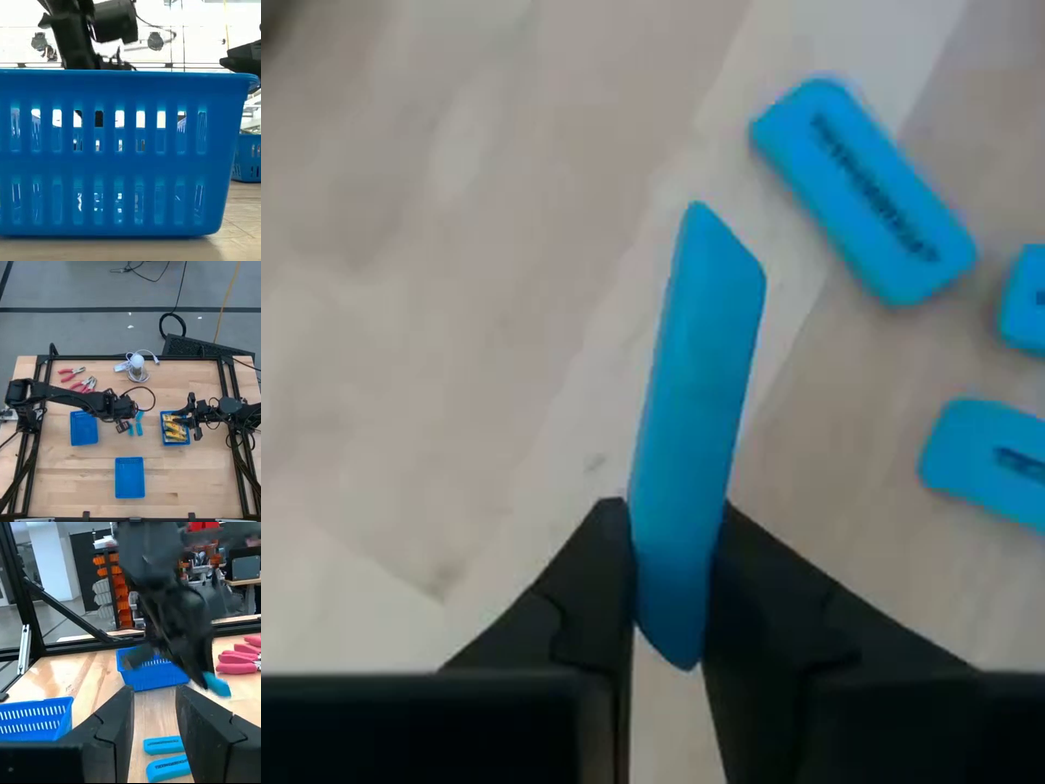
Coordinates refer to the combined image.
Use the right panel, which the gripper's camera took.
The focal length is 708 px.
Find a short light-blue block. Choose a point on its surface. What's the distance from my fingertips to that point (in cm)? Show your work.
Where the fingertips would meet: at (654, 522), depth ≈ 11.0 cm
Short light-blue block: at (697, 379), depth ≈ 8.6 cm
Forward = object depth - fingertip depth = 8.6 - 11.0 = -2.4 cm
Right of the fingertips ≈ 0.3 cm
Down from the fingertips ≈ -2.1 cm
Total distance = √(forward² + right² + down²) = √((-2.4)² + 0.3² + (-2.1)²) = 3.2 cm
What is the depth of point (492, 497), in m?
0.180
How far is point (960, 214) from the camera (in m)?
0.159
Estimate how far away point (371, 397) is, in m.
0.190
